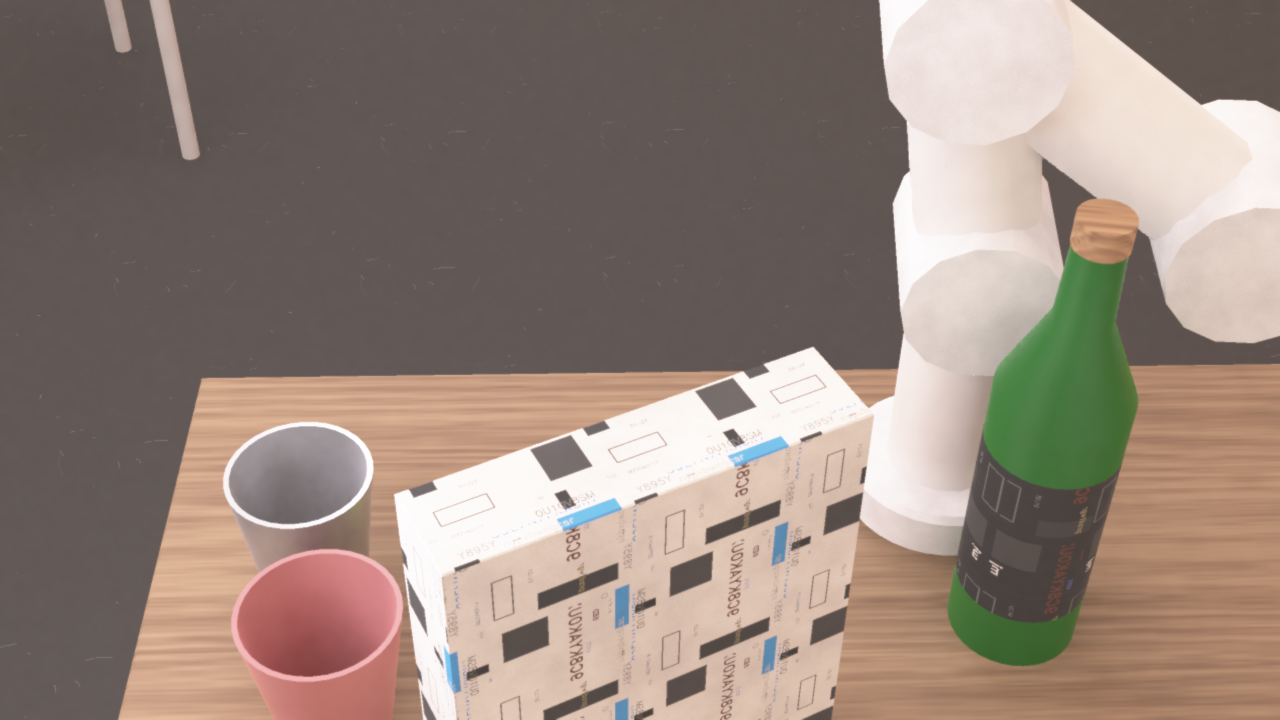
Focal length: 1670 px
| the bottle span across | 2.9 inches |
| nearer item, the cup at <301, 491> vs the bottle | the bottle |
